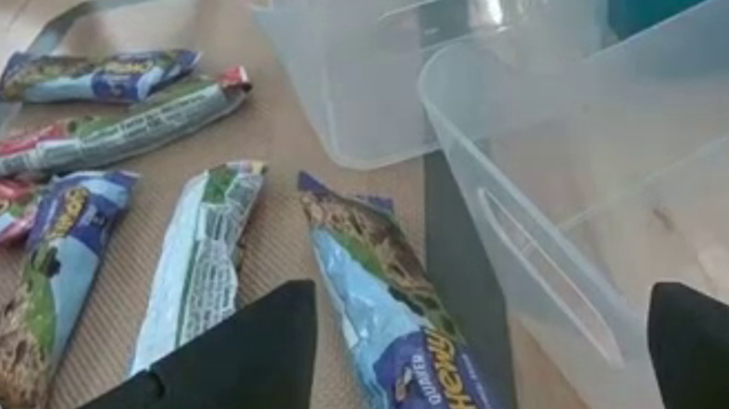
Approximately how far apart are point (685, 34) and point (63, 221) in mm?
244

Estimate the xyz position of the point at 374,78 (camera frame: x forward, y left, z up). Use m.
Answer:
(0.273, -0.004, 0.047)

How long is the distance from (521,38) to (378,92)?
5.8 cm

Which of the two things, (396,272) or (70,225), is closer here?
(396,272)

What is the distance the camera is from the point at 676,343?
94mm

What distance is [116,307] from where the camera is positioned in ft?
0.929

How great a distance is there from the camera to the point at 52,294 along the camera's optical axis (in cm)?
27.1

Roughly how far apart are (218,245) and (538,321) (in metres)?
0.116

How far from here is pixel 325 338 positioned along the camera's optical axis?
242mm

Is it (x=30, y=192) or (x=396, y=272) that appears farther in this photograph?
(x=30, y=192)

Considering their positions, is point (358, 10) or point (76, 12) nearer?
point (358, 10)

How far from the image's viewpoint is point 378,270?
0.738 feet

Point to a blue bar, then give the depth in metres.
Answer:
(414, 367), 0.191 metres

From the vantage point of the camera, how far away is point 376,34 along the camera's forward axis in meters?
0.259

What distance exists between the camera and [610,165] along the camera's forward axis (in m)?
0.262

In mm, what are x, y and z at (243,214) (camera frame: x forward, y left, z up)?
(283, 46, -4)

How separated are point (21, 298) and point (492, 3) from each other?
0.200 metres

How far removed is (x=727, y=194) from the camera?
23.8 cm
